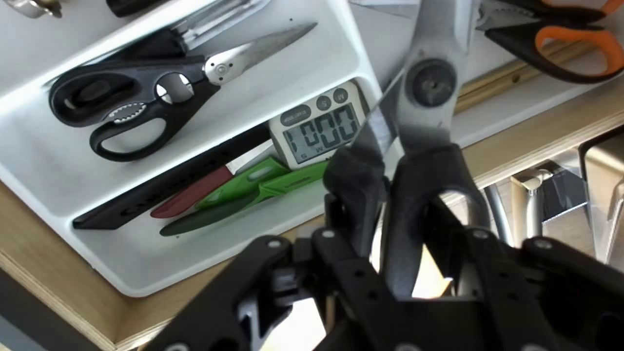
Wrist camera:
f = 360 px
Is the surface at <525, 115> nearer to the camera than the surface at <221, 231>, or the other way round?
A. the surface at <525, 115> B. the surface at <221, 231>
A
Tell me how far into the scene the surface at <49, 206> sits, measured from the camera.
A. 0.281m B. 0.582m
A
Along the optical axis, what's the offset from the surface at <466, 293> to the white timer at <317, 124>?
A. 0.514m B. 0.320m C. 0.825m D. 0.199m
D
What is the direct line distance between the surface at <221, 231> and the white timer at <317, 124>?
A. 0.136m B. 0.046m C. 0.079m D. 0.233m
A
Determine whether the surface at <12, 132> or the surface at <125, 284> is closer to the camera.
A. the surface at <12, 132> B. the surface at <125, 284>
A
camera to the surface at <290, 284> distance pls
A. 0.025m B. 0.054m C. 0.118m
C
